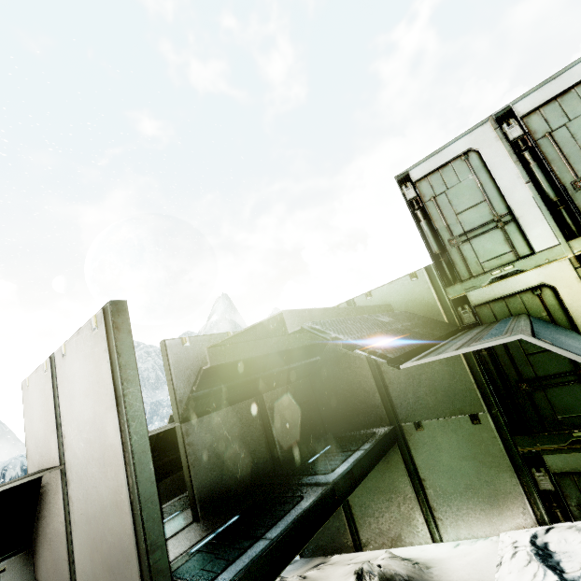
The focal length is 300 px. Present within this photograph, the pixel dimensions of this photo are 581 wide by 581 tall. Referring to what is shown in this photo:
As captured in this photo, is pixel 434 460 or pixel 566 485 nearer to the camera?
pixel 566 485

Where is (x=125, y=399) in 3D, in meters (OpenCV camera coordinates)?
(-1.40, 0.93, 2.56)

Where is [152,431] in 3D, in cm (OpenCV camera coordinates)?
(-212, 218, 464)

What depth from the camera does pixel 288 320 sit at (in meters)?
3.36

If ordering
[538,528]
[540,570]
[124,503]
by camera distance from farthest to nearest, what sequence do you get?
[538,528], [540,570], [124,503]

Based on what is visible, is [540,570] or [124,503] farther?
[540,570]

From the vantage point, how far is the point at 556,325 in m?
4.30

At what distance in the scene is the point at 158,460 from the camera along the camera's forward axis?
5.50m

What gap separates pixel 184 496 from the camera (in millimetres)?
5718

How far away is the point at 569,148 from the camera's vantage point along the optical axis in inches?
176

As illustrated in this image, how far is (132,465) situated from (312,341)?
13.6 feet

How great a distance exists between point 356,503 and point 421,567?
1.87 meters

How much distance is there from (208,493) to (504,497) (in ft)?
15.6

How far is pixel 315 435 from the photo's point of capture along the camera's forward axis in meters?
6.67

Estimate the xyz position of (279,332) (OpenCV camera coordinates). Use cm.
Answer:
(-17, 69, 489)

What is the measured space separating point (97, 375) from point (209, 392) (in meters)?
1.99

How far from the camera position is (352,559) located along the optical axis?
6165mm

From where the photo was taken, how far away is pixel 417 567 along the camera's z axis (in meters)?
4.73

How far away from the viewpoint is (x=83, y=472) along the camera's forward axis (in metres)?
3.09

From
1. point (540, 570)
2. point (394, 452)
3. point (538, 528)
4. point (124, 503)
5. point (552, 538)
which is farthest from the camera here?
point (394, 452)

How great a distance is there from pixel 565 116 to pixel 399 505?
24.1 feet

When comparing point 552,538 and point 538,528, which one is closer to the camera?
point 552,538

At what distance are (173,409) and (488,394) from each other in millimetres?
5203
